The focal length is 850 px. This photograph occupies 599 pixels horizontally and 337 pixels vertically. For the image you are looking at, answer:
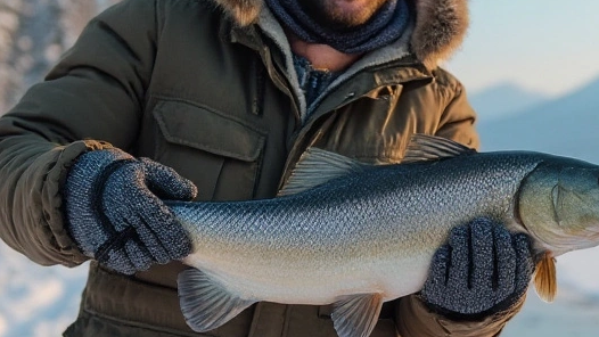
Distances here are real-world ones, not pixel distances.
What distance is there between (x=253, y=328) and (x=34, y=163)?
829 mm

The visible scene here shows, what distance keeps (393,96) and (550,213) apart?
80 cm

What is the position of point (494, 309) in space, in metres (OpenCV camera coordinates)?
(0.63, 0.45, 2.68)

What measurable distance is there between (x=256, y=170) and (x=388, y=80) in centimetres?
56

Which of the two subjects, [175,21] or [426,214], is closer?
[426,214]

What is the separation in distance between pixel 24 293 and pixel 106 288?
33.7ft

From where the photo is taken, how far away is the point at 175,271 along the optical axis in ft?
9.20

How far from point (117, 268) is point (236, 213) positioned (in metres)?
0.36

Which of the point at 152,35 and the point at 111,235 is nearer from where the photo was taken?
the point at 111,235

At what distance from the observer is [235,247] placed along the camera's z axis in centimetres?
262

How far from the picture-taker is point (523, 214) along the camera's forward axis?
8.60 ft

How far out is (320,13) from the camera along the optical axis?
3.18 m

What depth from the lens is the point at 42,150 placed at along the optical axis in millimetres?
2690

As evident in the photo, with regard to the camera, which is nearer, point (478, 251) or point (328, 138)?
point (478, 251)

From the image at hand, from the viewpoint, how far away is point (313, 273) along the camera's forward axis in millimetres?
2645

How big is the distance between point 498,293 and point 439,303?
0.62 feet

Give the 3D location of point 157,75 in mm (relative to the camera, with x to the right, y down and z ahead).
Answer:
(-472, -320, 3031)

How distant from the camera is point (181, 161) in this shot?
2.96 meters

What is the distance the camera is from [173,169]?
2.92 metres

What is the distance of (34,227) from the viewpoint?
2.60 meters

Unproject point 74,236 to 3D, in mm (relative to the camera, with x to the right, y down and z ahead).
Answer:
(-621, 189, 2564)
